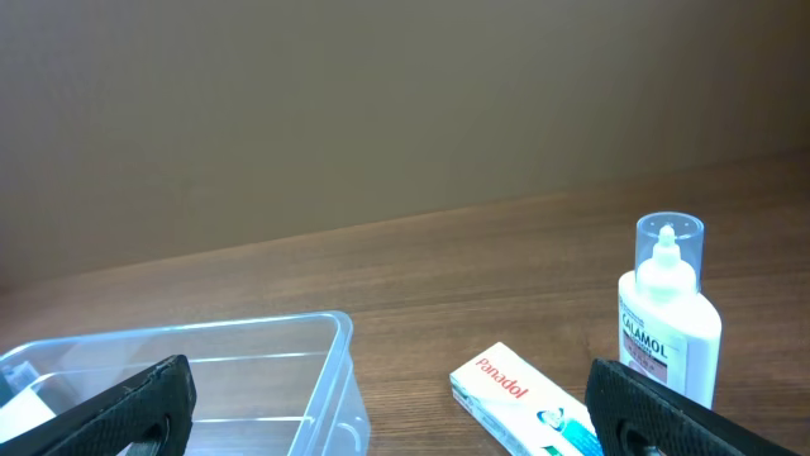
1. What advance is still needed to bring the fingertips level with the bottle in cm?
10.0 cm
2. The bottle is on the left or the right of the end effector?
right
